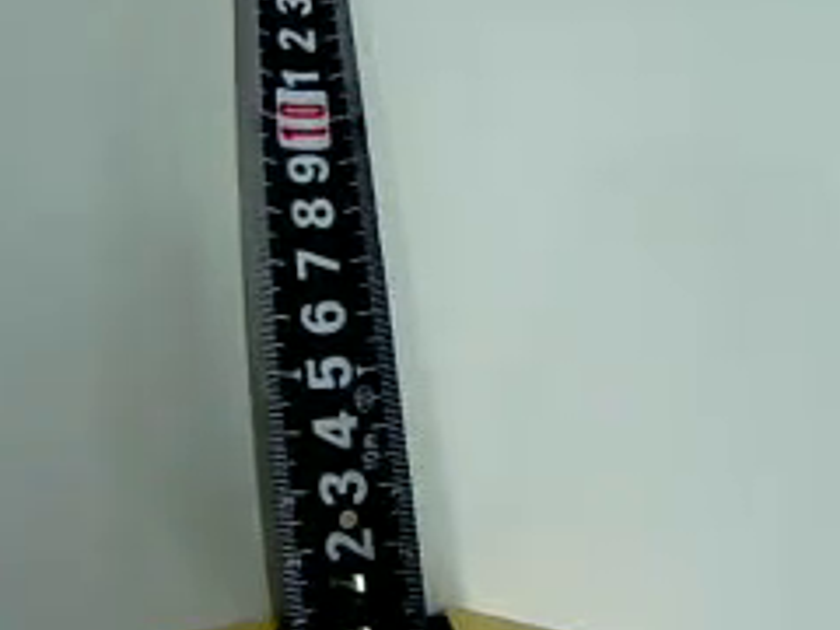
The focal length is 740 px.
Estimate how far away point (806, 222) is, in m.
0.147
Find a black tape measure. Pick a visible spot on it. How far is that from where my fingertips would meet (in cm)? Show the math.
Where the fingertips would meet: pixel (362, 610), depth ≈ 12.5 cm
Black tape measure: pixel (330, 407), depth ≈ 12.4 cm
Forward = object depth - fingertip depth = 12.4 - 12.5 = -0.1 cm
Right of the fingertips ≈ -0.6 cm
Down from the fingertips ≈ -3.9 cm
Distance = √(forward² + right² + down²) = √((-0.1)² + (-0.6)² + (-3.9)²) = 3.9 cm
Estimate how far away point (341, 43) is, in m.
0.148
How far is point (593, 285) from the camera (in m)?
0.144
